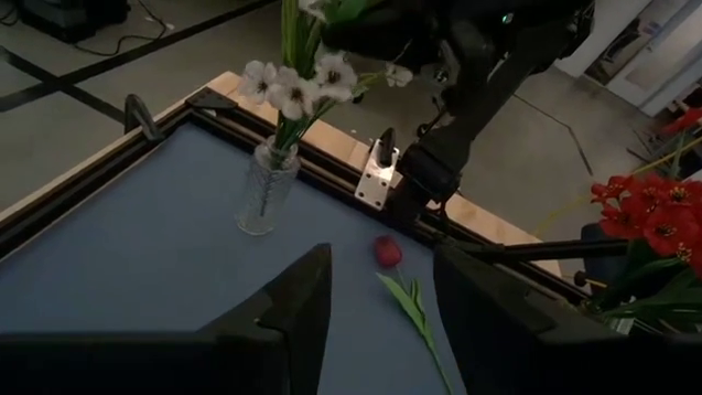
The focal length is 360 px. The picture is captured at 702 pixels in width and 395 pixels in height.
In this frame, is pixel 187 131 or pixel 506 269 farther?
pixel 506 269

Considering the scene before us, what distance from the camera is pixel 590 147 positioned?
4152 mm

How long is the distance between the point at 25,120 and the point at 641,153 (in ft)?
20.256

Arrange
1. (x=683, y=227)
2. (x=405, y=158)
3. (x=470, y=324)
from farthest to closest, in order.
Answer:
(x=405, y=158) → (x=683, y=227) → (x=470, y=324)

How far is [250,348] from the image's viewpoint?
1.78 inches

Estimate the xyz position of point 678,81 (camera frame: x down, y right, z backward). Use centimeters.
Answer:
(-151.5, 426.7, -458.3)

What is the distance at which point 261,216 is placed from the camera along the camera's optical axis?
45.7 cm

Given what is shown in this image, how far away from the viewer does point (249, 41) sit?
8.595 feet

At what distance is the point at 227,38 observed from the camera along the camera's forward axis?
2.518m

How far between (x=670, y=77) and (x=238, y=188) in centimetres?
617.0

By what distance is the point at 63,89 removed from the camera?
5.276 ft

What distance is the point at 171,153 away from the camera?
498 millimetres

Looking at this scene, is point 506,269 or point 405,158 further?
point 506,269

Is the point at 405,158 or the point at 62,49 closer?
the point at 405,158

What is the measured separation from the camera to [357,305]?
0.454m

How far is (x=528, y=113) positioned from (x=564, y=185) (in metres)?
1.296

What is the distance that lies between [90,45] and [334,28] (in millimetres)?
2222

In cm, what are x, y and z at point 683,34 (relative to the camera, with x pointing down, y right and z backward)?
(-199.6, 409.0, -433.4)

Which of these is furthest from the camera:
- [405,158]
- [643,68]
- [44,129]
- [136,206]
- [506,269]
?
[643,68]

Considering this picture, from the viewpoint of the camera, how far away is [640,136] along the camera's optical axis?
5052 millimetres

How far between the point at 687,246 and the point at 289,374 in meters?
0.308

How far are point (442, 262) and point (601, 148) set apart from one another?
204.37 inches

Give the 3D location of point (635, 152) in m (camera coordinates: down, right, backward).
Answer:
(-0.595, 3.797, -4.684)
